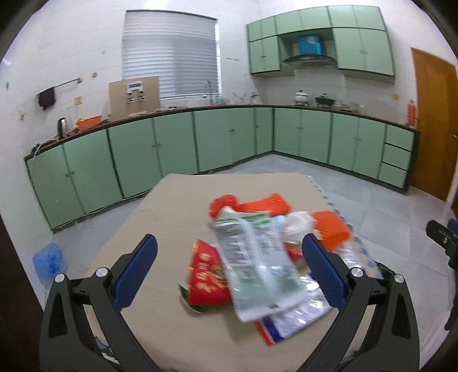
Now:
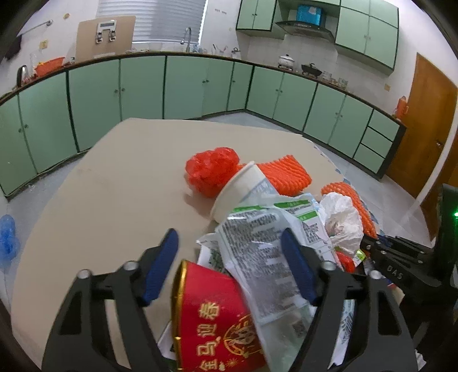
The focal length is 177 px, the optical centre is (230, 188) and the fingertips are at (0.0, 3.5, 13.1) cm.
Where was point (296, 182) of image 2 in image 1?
[277, 210]
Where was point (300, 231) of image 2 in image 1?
[251, 229]
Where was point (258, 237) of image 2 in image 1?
[229, 233]
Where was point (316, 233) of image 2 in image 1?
[266, 231]
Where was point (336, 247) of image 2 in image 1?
[284, 240]
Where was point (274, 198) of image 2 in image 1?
[241, 215]
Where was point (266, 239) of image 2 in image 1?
[234, 234]
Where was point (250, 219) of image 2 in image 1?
[227, 225]
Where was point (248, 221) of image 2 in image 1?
[226, 225]
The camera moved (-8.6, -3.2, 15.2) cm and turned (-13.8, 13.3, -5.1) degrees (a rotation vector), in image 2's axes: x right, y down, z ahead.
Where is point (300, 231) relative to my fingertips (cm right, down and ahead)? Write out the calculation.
Same point in image 1: (251, 229)
Lens distortion: small
Corrected for the turn = (251, 229) rotated by (13.8, -13.3, 5.1) degrees = (208, 185)
Parallax in x = 208 - 300 = -92 px
Pixels from centre = 208 - 230 = -22 px
Depth = (focal length × move right - pixels from centre × move ahead) / parallax = (177 × (-8.6) - (-22) × 15.2) / (-92) = (-1522.2 - (-334.4)) / (-92) = -1187.8 / (-92) = 12.9 cm
Right of the camera ≈ 5.5 cm
Down from the camera ≈ 3.4 cm
Offset = (right, down, depth) - fingertips = (5.5, 3.4, 12.9) - (0.0, 3.5, 13.1) = (5.5, -0.1, -0.2) cm
Would closing now pinch that exact spot? no
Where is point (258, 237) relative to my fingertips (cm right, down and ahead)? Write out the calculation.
Same point in image 1: (229, 233)
Lens distortion: small
Corrected for the turn = (229, 233) rotated by (13.8, -13.3, 5.1) degrees = (185, 188)
Parallax in x = 185 - 258 = -73 px
Pixels from centre = 185 - 230 = -45 px
Depth = (focal length × move right - pixels from centre × move ahead) / parallax = (177 × (-8.6) - (-45) × 15.2) / (-73) = (-1522.2 - (-684)) / (-73) = -838.2 / (-73) = 11.5 cm
Right of the camera = (x - centre x) × depth / focal length = (258 - 230) × 11.5 / 177 = 1.8 cm
Down from the camera = (y - centre y) × depth / focal length = (237 - 188) × 11.5 / 177 = 3.2 cm
Offset = (right, down, depth) - fingertips = (1.8, 3.2, 11.5) - (0.0, 3.5, 13.1) = (1.8, -0.3, -1.6) cm
Would closing now pinch that exact spot? yes
